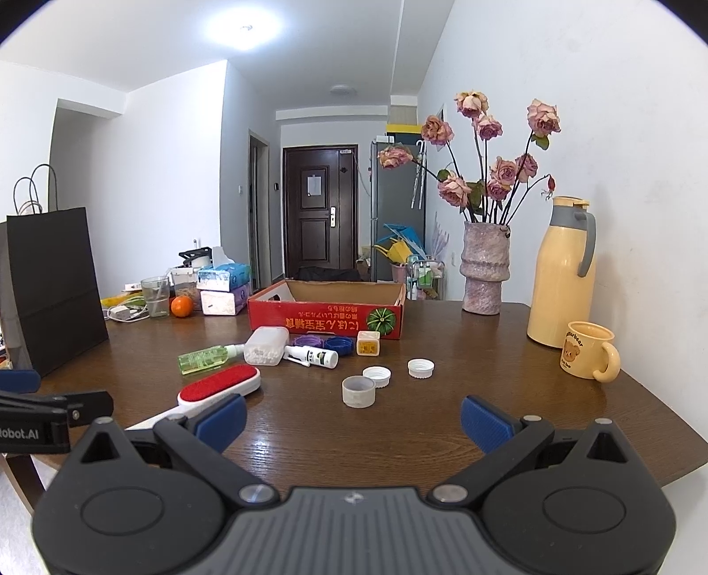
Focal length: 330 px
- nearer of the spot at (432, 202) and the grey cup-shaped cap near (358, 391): grey cup-shaped cap near (358, 391)
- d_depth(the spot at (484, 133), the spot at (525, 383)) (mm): 103
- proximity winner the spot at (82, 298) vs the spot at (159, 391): spot at (159, 391)
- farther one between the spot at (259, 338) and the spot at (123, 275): spot at (123, 275)
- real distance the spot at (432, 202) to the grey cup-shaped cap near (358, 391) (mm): 2719
